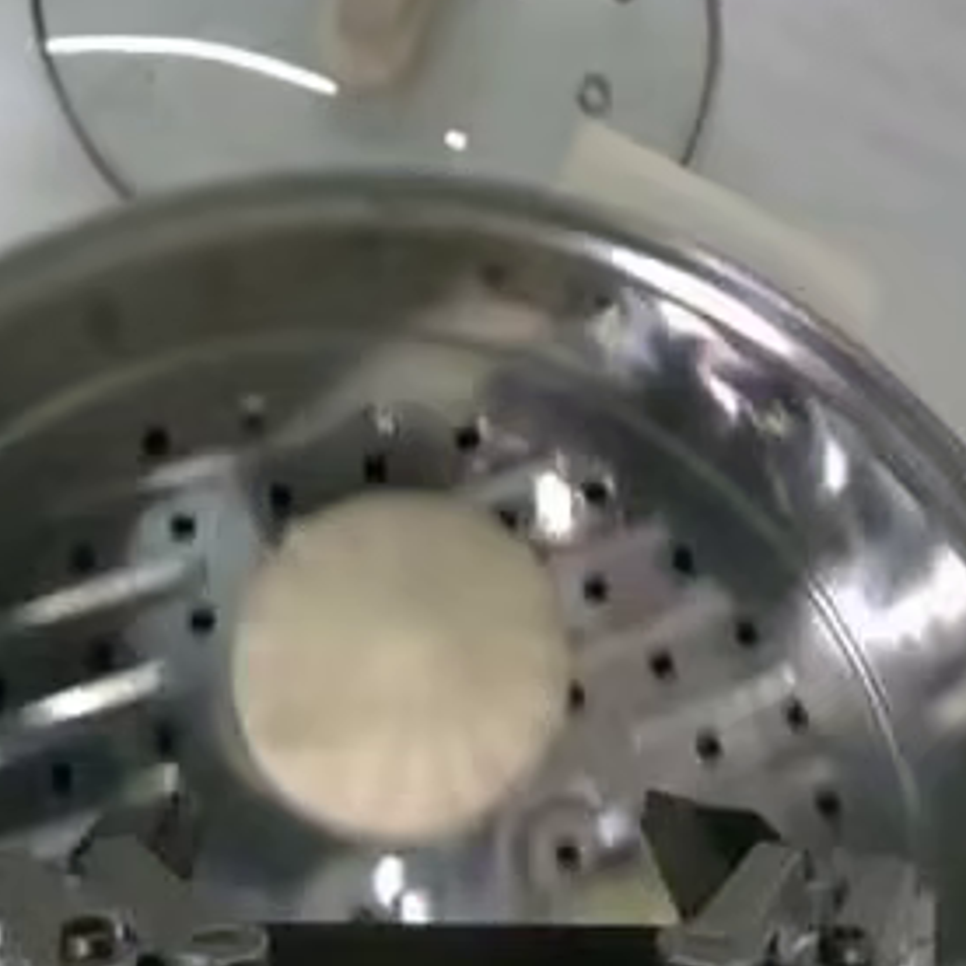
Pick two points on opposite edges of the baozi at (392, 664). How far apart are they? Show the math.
Physical size ≈ 8.0 cm
Edge pixels: (375, 846), (409, 487)
Size in the image = √((409 - 375)² + (846 - 487)²) = 361 px
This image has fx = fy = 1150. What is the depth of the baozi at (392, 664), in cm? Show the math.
Distance = focal length × physical size / size in the image = 1150 × 8.0 / 361 = 25.5 cm
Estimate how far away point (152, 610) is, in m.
0.273
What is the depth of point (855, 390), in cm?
22.6
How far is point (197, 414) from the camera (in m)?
0.279
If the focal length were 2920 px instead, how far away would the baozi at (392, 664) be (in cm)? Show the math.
Distance = focal length × physical size / size in the image = 2920 × 8.0 / 361 = 64.7 cm
